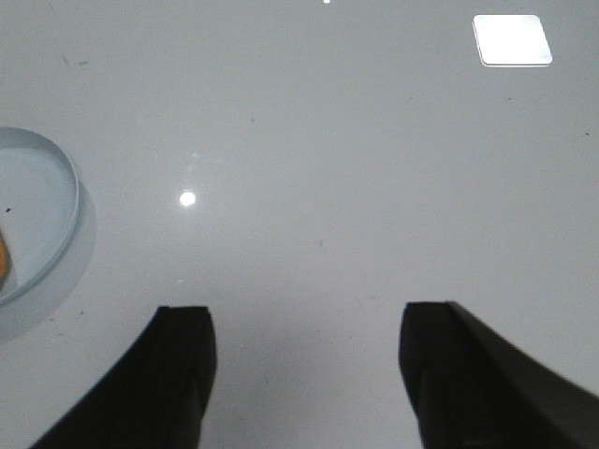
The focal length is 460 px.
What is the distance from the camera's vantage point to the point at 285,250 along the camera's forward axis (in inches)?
15.26

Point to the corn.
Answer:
(5,263)

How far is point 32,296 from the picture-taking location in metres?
0.369

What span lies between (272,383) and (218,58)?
0.337 meters

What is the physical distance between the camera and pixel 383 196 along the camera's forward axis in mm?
412

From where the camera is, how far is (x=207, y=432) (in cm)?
32.2

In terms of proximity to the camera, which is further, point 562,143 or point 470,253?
point 562,143

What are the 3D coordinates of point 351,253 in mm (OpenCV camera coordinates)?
(46, 33, 386)

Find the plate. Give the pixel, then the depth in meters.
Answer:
(46, 201), 0.411 meters

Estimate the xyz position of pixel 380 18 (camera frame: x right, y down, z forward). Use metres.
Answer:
(0.095, -0.221, 0.524)

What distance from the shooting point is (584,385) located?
334 mm

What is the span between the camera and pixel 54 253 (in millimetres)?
373

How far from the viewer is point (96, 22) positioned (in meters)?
0.522

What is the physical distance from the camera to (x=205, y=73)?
1.592 ft

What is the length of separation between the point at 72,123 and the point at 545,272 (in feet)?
1.472

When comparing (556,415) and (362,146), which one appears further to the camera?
(362,146)

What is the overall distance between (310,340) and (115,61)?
35.8cm

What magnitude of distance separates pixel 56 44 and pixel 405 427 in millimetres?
508

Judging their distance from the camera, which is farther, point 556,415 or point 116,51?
point 116,51
